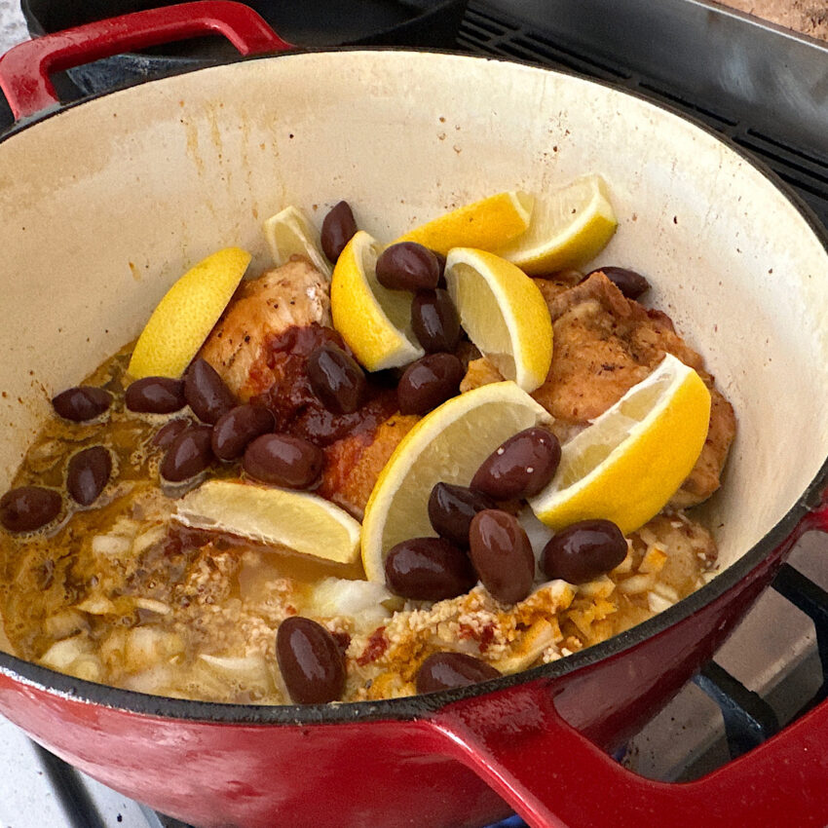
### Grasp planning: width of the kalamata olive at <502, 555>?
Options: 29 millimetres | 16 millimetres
16 millimetres

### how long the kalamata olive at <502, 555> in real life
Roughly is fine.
25 millimetres.

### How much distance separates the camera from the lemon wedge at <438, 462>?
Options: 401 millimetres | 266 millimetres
401 millimetres

